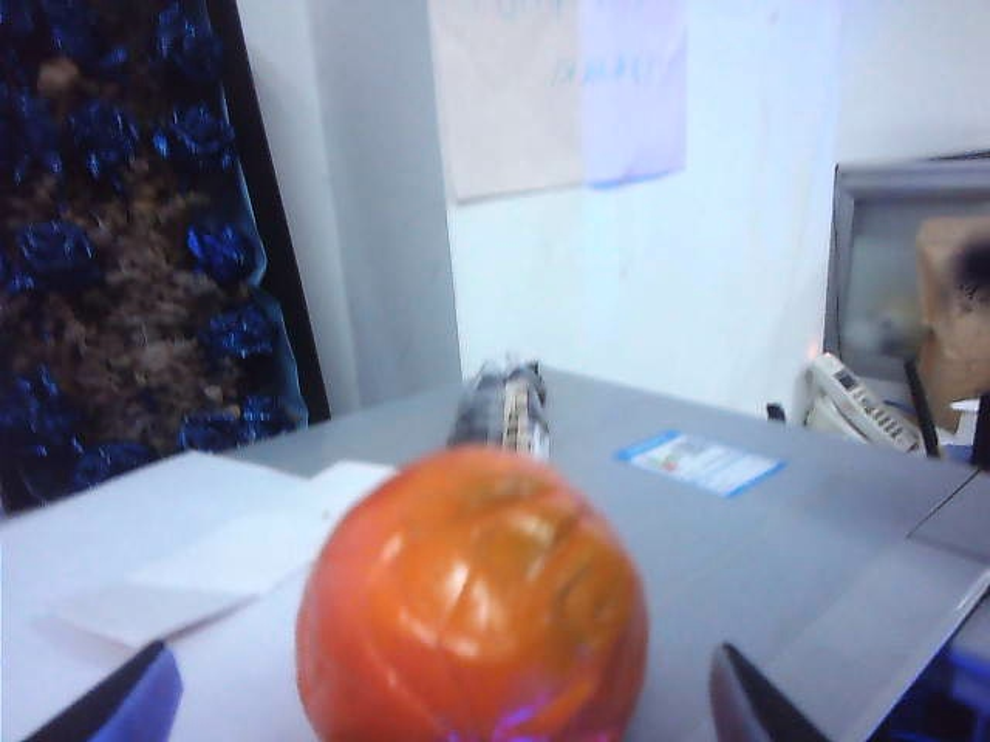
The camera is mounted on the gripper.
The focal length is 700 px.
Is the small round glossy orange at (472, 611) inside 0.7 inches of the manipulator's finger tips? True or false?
False
